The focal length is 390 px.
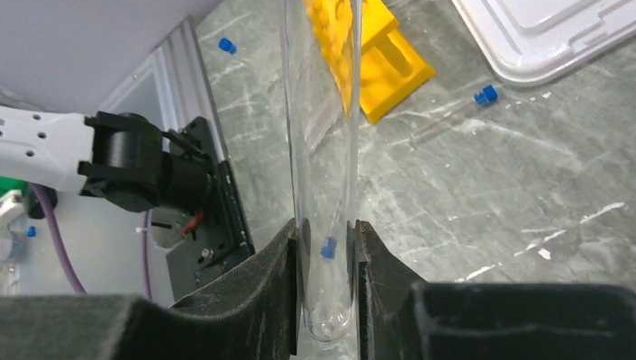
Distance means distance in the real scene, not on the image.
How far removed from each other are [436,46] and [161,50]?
45.7 cm

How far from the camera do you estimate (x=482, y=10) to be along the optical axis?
339 mm

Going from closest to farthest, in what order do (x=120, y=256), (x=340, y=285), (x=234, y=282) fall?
(x=234, y=282) → (x=340, y=285) → (x=120, y=256)

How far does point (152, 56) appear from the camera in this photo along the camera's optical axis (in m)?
0.652

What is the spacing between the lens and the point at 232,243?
1.447 feet

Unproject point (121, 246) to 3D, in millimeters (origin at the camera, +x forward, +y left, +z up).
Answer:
(573, 277, -94)

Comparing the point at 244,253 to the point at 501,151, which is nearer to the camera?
the point at 501,151

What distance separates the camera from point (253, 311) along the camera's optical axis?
73 millimetres

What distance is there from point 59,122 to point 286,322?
34.4cm

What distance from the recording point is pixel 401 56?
345 mm

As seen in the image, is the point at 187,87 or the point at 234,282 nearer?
the point at 234,282

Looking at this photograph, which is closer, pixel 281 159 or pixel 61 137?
pixel 61 137

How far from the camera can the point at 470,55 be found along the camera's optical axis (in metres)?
0.351

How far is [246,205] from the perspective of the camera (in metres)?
0.462

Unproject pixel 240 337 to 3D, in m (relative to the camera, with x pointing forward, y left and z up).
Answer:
(0.064, 0.012, -0.026)

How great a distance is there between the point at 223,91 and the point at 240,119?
60 millimetres

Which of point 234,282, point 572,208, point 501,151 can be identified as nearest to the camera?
point 234,282

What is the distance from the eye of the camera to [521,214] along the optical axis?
0.295 meters

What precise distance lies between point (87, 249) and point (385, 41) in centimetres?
55.1

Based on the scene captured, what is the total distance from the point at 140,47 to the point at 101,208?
264mm

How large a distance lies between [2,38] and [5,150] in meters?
0.345

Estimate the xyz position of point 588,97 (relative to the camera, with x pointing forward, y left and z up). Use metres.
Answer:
(0.287, -0.211, 0.064)

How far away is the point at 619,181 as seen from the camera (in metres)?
0.263
